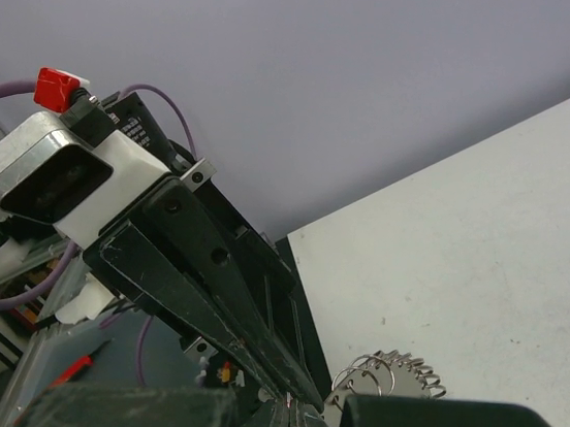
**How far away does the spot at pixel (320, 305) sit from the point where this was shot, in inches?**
Maybe 24.5in.

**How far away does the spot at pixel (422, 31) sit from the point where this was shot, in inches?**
Looks like 27.4in.

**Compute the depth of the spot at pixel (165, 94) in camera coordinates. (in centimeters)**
Looks like 66.8cm.

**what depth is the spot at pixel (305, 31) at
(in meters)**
I'd say 0.661m.

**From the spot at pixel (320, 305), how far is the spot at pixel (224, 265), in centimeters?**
It comes to 46.0cm.

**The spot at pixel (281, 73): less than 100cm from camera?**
yes

